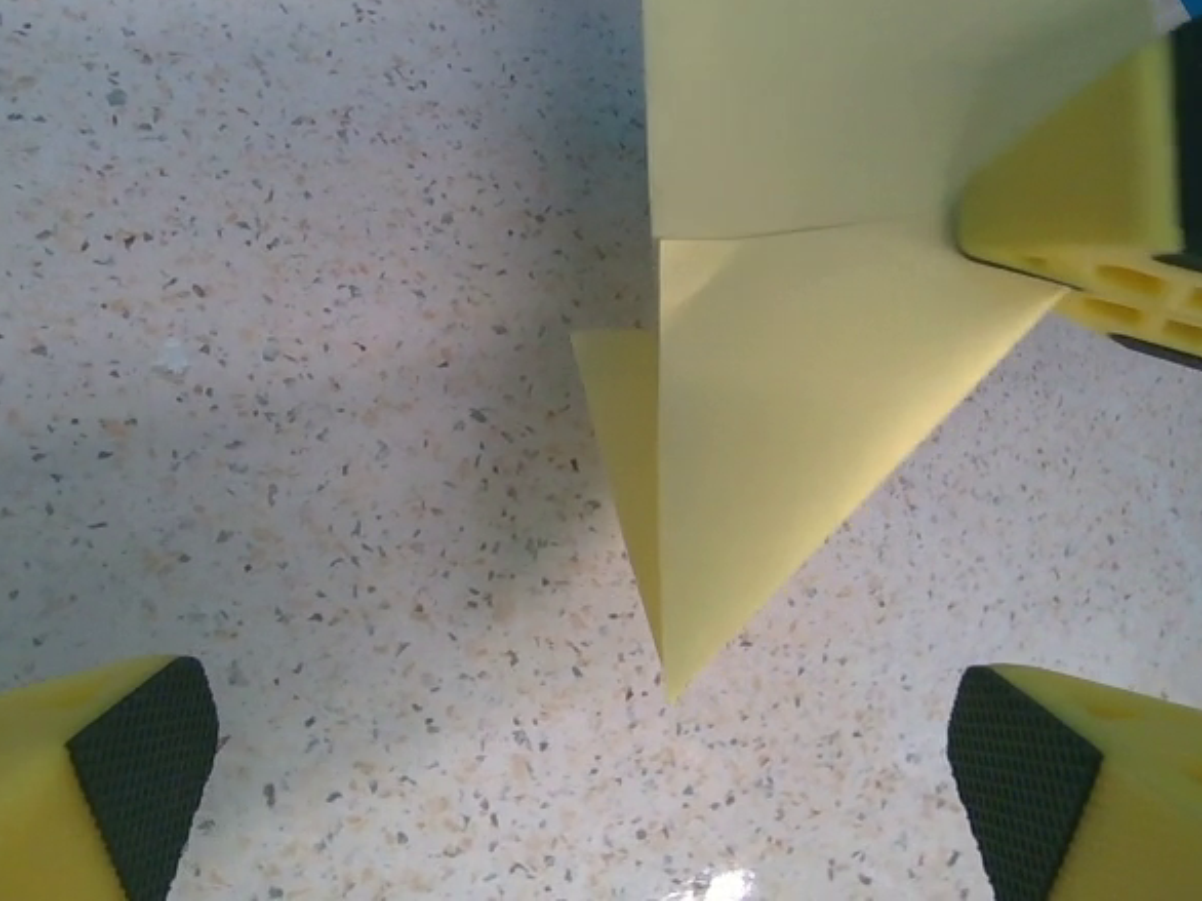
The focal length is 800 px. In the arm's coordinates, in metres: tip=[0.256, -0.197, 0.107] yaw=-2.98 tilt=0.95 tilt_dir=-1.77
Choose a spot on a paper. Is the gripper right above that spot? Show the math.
Paper: at (842, 64)
Spot straight below the gripper: (382, 716)
Offset right in the image: about 0.064 m
Offset up in the image: about 0.131 m
Image right, in the arm's axes = (cos(yaw), sin(yaw)) = (cos(-2.98), sin(-2.98)) = (-0.987, -0.161)
Image up, in the arm's axes = (-sin(yaw), cos(yaw)) = (0.161, -0.987)
Move = offset right * image right + offset up * image up = 0.064 * (-0.987, -0.161) + 0.131 * (0.161, -0.987) = (-0.042, -0.140) m
Target = tip + move = (0.256, -0.197) + (-0.042, -0.140) = (0.214, -0.337) m
Distance to move = sqrt((-0.042)^2 + (-0.140)^2) = 0.146 m
Lined up (within 0.02 m)? 0.146 >= 0.02, so no
